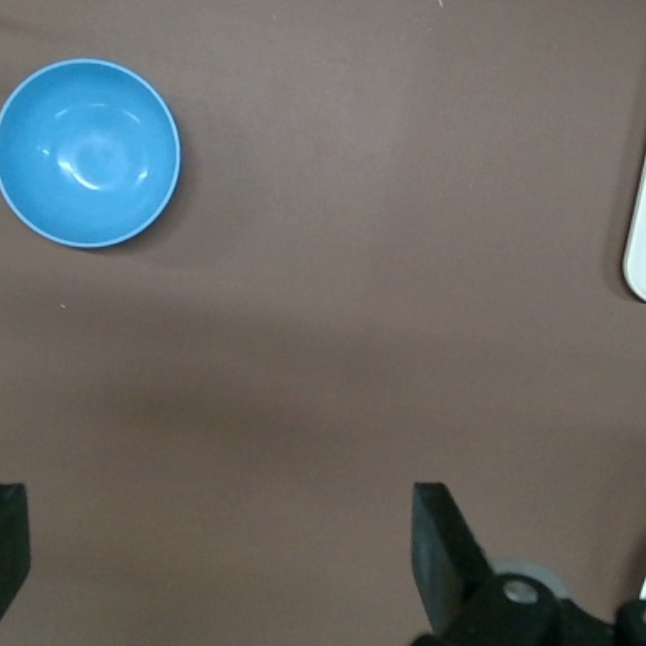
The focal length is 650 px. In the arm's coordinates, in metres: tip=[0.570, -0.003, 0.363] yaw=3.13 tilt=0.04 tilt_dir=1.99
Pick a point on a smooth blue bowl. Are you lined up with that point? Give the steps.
Smooth blue bowl: pixel (84, 135)
Going straight down, the gripper lands at: (244, 272)
Error right in the image ≈ -0.120 m
Error up in the image ≈ 0.112 m
Image right, in the arm's axes = (cos(yaw), sin(yaw)) = (cos(3.13), sin(3.13)) = (-1.000, 0.012)
Image up, in the arm's axes = (-sin(yaw), cos(yaw)) = (-0.012, -1.000)
Move = error right × image right + error up × image up = -0.120 × (-1.000, 0.012) + 0.112 × (-0.012, -1.000) = (0.119, -0.113) m
Goal = tip + move = (0.570, -0.003) + (0.119, -0.113) = (0.689, -0.116) m
Length of the move = √(0.119² + (-0.113)²) = 0.164 m
Lined up (within 0.02 m)? 0.164 ≥ 0.02, so no
